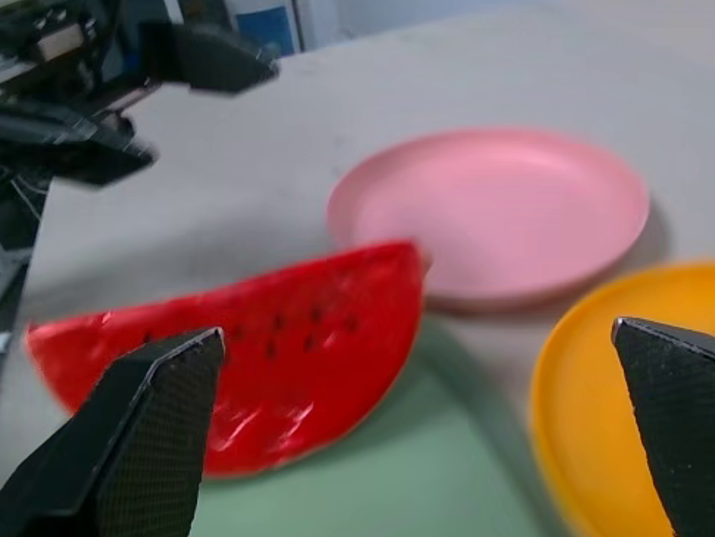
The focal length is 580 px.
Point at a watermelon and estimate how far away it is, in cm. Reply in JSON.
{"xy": [319, 334], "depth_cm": 23.4}
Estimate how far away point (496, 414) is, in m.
0.250
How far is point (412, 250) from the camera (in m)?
0.235
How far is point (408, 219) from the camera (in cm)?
38.4
